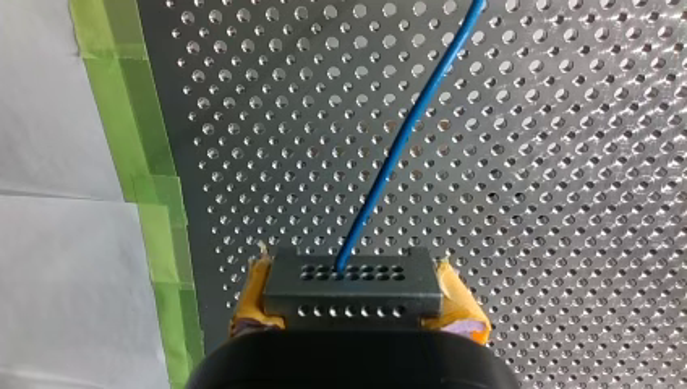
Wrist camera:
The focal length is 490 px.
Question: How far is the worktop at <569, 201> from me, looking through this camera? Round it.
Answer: 38 cm

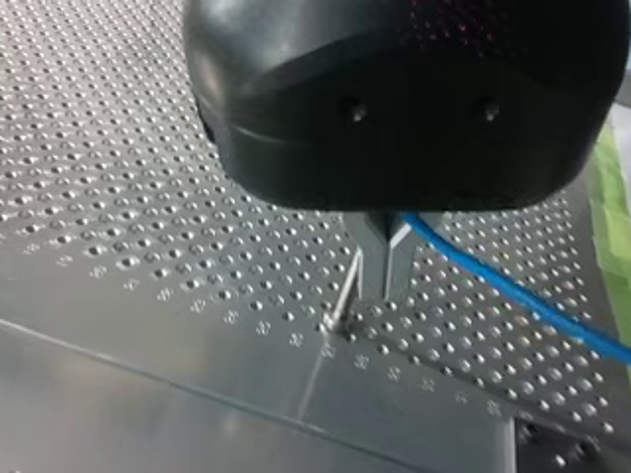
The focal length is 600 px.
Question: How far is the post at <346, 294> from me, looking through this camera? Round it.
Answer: 35 cm

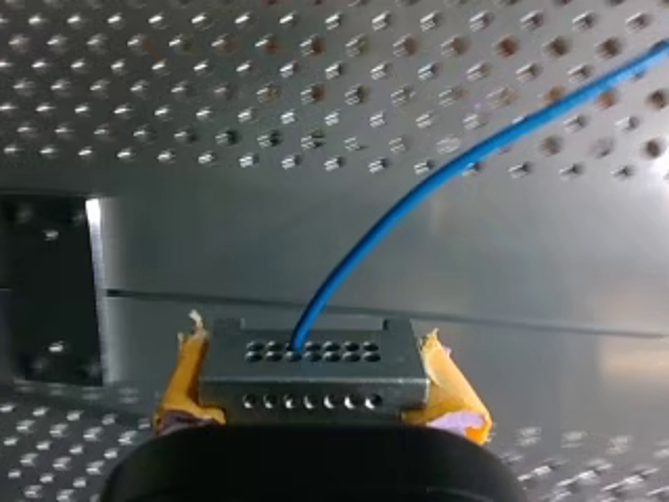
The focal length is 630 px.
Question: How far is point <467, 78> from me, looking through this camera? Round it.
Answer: 27 cm

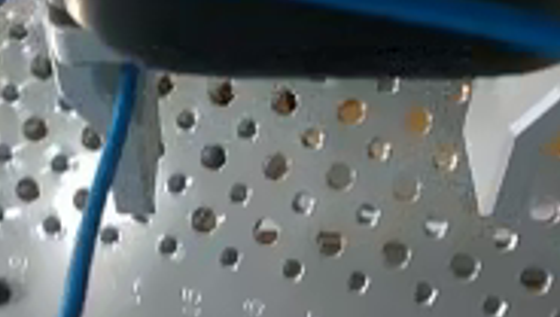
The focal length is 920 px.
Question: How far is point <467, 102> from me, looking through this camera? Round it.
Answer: 27 cm

